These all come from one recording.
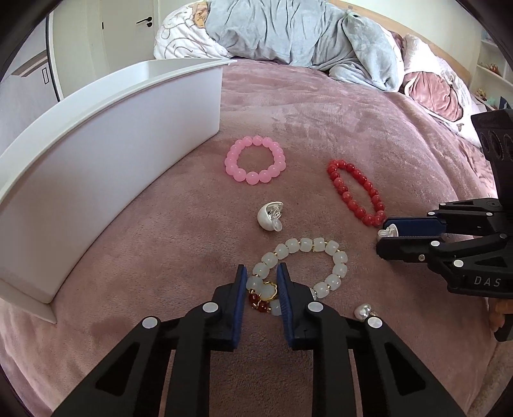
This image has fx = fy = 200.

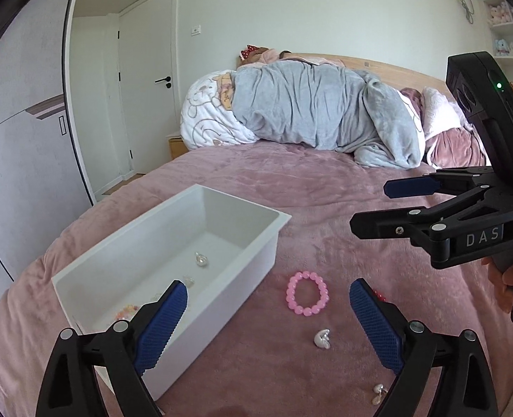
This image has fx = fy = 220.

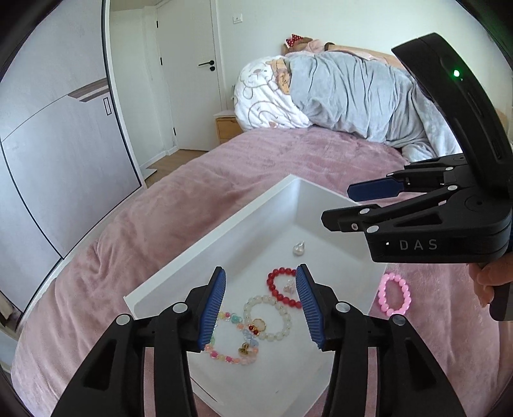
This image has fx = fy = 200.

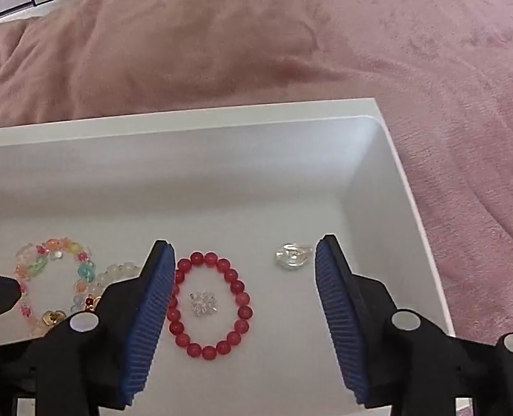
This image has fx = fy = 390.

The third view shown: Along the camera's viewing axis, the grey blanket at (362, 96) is 24.8in out.
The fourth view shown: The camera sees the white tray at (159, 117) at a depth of 8.3in.
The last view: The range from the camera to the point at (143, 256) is 10.8in.
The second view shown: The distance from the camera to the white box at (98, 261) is 8.8in.
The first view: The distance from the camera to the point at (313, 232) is 5.7in.
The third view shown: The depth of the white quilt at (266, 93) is 28.0in.
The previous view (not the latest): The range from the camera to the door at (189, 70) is 58.0in.
